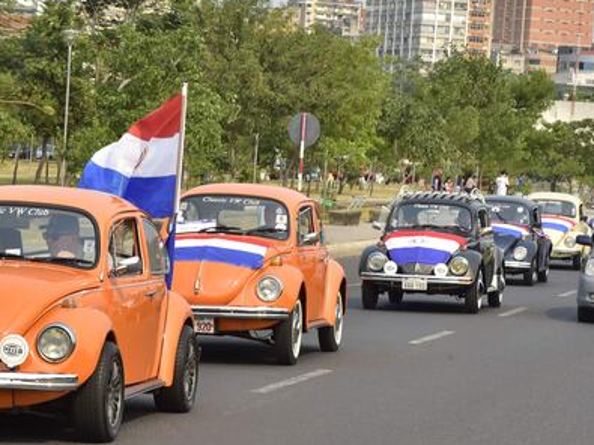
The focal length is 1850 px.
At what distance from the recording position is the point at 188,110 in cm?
4172

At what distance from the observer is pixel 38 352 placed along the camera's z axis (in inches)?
412

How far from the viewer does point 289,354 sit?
16.4m

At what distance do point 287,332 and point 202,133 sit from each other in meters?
26.6

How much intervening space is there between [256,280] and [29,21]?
100ft

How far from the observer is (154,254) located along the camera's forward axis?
41.2 ft

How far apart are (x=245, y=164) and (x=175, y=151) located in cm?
4886

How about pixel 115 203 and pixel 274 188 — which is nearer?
pixel 115 203

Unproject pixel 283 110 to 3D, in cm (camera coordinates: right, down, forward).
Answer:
(-42, -347, 5749)

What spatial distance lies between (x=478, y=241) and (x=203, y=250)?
867 centimetres

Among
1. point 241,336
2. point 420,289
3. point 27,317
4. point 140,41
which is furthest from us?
point 140,41

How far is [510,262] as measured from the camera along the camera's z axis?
3277 cm

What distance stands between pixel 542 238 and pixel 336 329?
650 inches

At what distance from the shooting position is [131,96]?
138ft

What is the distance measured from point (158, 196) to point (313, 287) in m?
3.18

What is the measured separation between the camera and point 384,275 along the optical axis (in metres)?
24.1

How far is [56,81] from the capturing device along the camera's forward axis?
1831 inches

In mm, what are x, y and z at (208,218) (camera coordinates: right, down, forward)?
(-829, -35, 17311)

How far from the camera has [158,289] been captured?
40.6 ft

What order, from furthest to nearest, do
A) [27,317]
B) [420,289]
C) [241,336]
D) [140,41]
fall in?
1. [140,41]
2. [420,289]
3. [241,336]
4. [27,317]

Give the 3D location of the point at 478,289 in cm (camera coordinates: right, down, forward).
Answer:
(242, 89, 2454)

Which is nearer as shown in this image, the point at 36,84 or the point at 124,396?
the point at 124,396

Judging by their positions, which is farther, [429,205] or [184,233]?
[429,205]
